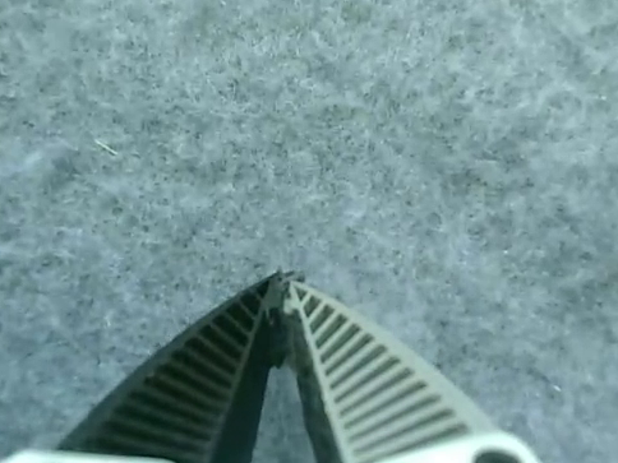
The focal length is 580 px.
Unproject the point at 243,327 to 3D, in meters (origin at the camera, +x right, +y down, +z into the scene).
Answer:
(-0.013, 0.019, 0.117)

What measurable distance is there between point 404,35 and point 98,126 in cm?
7.7

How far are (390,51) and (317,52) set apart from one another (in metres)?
0.018

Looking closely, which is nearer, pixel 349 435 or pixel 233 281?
pixel 349 435

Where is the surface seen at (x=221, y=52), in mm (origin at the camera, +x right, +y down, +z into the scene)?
(-21, -43, 139)

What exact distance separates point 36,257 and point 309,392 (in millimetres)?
75

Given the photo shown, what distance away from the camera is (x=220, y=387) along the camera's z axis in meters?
0.099

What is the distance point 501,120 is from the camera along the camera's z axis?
136 millimetres

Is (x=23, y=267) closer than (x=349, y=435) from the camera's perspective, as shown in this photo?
No

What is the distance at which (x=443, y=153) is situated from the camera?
136 millimetres

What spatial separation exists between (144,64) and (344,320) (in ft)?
0.258

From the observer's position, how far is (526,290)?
0.441ft

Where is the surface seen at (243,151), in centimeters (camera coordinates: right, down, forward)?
(-1.6, -1.9, 13.7)

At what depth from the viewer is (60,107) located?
13.9cm

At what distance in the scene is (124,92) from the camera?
13.9 centimetres

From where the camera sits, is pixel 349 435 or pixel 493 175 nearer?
pixel 349 435

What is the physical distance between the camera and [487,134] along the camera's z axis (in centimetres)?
13.6

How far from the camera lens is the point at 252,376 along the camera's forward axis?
0.109 meters

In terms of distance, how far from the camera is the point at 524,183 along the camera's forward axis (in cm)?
13.6

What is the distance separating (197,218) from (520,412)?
0.284ft

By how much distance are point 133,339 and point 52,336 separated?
0.061ft
